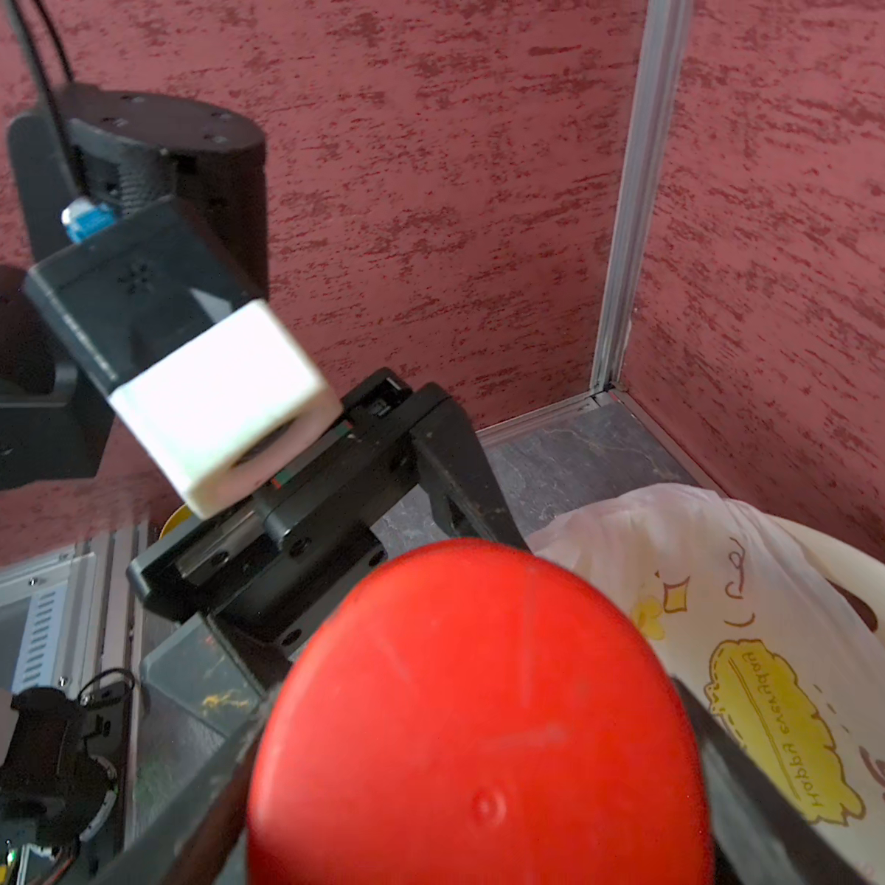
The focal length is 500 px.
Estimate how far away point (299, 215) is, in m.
0.52
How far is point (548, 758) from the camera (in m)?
0.07
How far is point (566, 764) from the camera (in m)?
0.07
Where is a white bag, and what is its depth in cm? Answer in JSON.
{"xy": [750, 628], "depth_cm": 29.5}
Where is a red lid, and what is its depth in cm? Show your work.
Location: (479, 739)
Endpoints: (274, 711), (682, 712)
Apparent size = √((682 - 274)² + (712 - 711)²) = 408 px
Actual size ≈ 5.7 cm
Depth = focal length · actual size / apparent size = 500 · 5.7 / 408 = 7.0 cm
